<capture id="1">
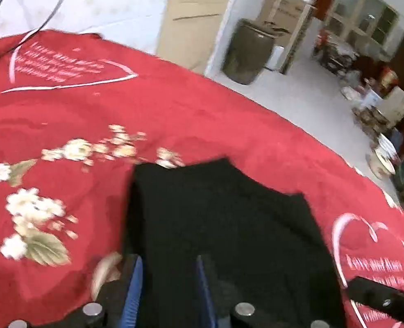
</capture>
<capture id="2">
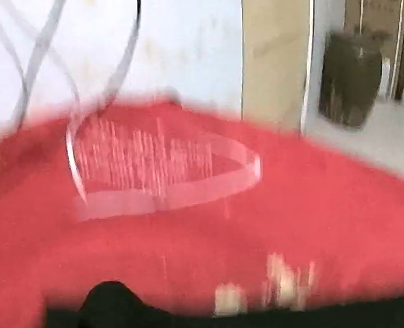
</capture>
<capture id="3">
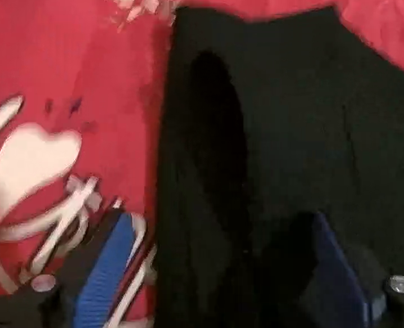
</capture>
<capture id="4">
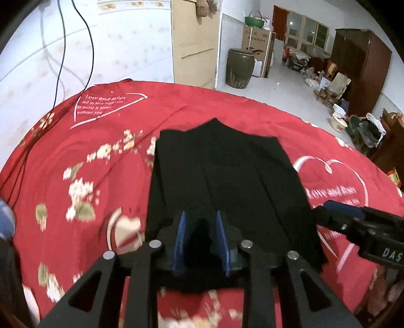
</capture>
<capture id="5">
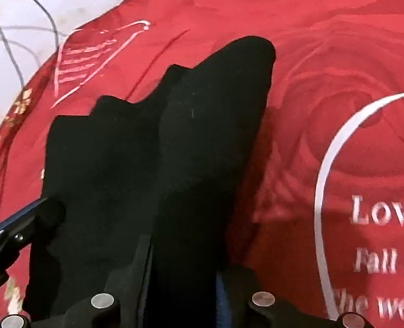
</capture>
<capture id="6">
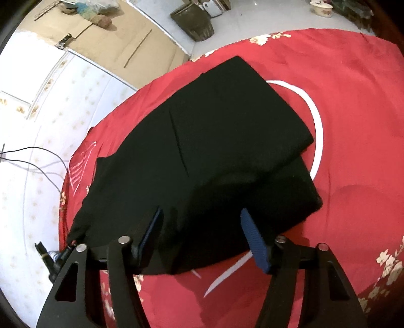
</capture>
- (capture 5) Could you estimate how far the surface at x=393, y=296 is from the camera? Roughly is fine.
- 114 mm from the camera.
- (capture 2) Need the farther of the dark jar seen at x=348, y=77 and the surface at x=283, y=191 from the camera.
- Looks like the dark jar seen at x=348, y=77.
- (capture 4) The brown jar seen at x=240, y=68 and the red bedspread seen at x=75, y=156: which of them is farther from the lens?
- I think the brown jar.
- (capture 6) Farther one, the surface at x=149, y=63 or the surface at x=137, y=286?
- The farther one is the surface at x=149, y=63.
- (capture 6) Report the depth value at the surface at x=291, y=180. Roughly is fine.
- 96 mm or so.
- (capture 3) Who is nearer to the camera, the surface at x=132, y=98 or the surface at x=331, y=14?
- Looks like the surface at x=132, y=98.
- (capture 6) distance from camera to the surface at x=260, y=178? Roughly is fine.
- 106 mm from the camera.
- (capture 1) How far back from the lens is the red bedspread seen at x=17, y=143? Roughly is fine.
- Estimated at 211 mm.
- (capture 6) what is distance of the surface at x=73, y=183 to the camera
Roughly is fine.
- 453 mm.
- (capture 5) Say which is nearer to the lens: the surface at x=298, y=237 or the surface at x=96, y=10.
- Looks like the surface at x=298, y=237.
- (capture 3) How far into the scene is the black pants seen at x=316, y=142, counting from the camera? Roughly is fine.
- About 143 mm.
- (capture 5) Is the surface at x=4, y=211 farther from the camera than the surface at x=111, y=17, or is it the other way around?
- That would be the surface at x=111, y=17.
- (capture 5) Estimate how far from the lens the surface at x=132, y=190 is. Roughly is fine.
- The camera is 179 mm from the surface at x=132, y=190.
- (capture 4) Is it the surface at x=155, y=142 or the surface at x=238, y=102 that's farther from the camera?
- Probably the surface at x=238, y=102.
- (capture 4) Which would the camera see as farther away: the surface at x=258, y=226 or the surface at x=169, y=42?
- The surface at x=169, y=42 is farther.
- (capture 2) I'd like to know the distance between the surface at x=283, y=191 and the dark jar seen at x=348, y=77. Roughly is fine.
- Just about 1628 mm.
